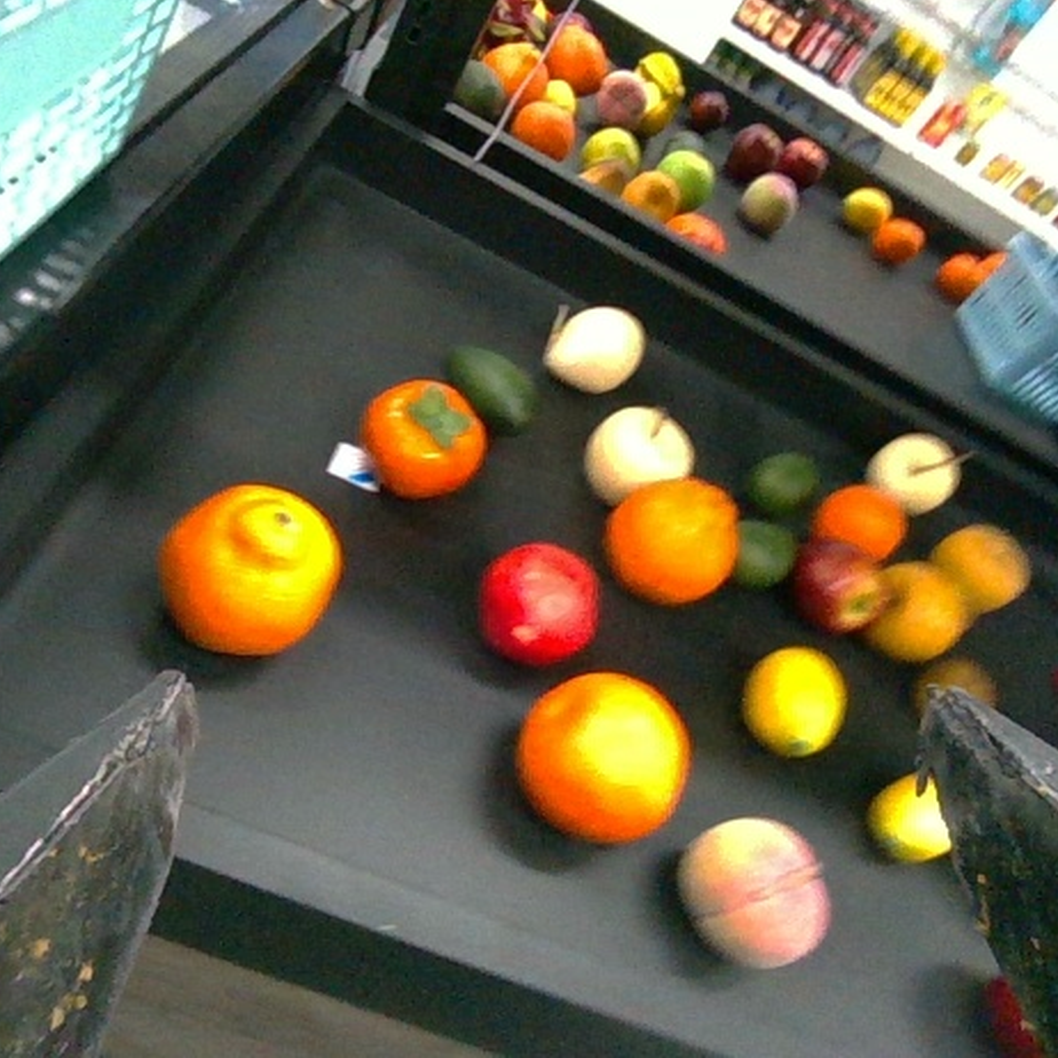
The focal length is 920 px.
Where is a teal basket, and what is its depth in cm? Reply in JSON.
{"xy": [1049, 335], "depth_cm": 135.0}
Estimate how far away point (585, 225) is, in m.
0.937
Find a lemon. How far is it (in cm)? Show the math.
Location: (793, 701)
Opposite edges: (794, 646), (794, 756)
Apparent span = 756 - 646 = 110 px
True span: about 8.1 cm
Distance from the camera = focal length * true span / apparent span = 920 * 8.1 / 110 = 67.7 cm
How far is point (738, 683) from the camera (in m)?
0.706
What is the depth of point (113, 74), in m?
0.418
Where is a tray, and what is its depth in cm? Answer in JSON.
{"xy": [559, 965], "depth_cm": 43.2}
